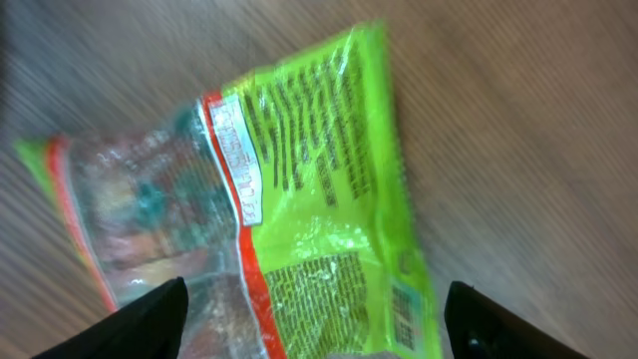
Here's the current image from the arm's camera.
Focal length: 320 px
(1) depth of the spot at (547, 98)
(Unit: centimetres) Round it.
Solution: The camera is 13 cm from the spot at (547, 98).
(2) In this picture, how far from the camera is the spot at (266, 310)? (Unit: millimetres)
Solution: The camera is 162 mm from the spot at (266, 310).
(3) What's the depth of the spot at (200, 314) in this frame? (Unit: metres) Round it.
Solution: 0.17 m or so.
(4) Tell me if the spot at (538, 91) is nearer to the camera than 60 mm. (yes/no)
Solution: no
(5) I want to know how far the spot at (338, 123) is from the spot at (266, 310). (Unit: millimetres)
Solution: I'd say 99 mm.
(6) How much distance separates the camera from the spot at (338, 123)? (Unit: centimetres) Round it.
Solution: Its depth is about 14 cm.
